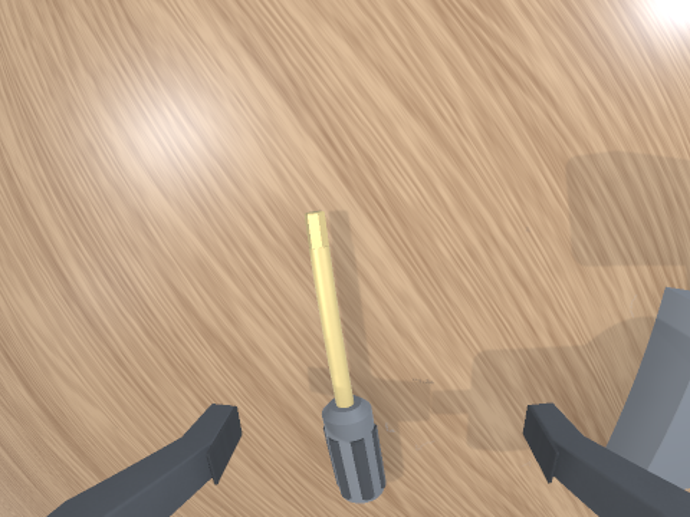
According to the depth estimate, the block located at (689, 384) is 9.4 cm from the camera.
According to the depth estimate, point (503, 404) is 13.4 cm from the camera.
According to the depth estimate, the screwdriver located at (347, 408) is 12.6 cm from the camera.
